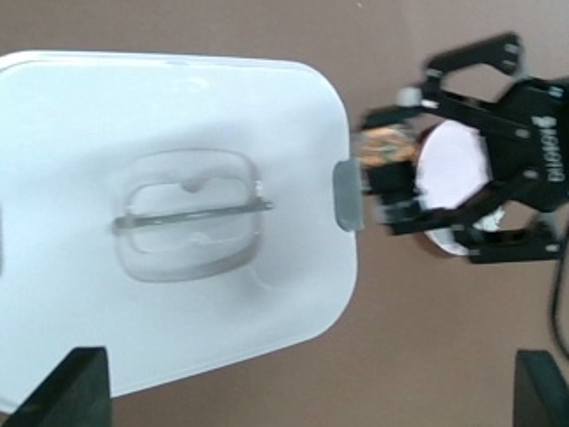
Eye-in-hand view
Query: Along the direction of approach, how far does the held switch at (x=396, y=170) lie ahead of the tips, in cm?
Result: 28.2 cm.
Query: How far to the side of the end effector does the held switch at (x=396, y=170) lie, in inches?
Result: Right by 1.4 in.
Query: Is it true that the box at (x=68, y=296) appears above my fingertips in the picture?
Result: Yes.
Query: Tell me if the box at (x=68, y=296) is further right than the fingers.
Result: No.
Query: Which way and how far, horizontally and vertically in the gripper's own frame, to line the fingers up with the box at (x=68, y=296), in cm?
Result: Left by 18.0 cm and down by 7.4 cm.
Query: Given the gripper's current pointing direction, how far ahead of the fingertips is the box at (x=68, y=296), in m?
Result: 0.282 m.
